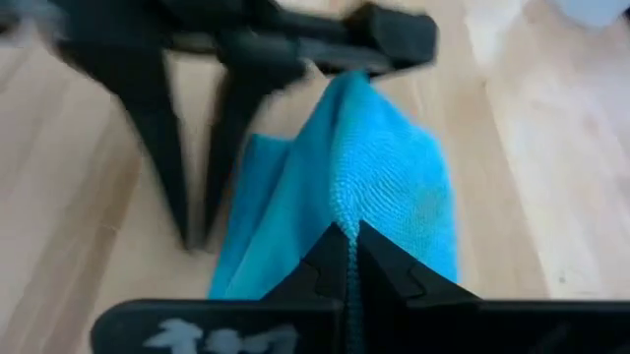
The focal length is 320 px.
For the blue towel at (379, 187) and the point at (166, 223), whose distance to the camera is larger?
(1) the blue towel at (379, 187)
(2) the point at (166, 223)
2

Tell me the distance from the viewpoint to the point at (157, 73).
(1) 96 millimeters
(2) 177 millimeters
1

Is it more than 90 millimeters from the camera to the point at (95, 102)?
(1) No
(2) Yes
2

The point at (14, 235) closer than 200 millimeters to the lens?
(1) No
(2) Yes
2

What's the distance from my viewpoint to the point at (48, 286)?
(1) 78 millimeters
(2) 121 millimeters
2

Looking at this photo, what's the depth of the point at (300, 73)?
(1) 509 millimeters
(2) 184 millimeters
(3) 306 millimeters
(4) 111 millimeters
4

